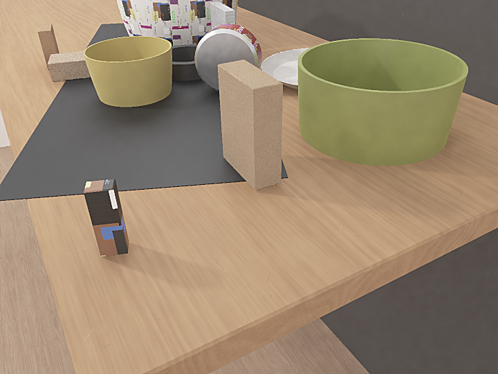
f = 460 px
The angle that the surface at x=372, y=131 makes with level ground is 87°.
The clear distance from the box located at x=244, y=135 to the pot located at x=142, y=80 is 0.169 metres.
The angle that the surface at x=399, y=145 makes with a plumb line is 3°.
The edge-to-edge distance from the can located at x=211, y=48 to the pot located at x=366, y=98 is 0.080 metres.
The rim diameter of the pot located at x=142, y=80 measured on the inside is 0.108 metres.
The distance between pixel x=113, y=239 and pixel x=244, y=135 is 0.144 metres.
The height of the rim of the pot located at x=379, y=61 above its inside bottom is 0.073 metres.
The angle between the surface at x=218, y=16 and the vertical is 0°.
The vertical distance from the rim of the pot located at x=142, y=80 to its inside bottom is 0.058 metres.
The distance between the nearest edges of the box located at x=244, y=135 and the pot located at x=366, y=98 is 0.061 metres.
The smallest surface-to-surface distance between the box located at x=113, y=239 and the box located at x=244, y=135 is 0.122 metres.
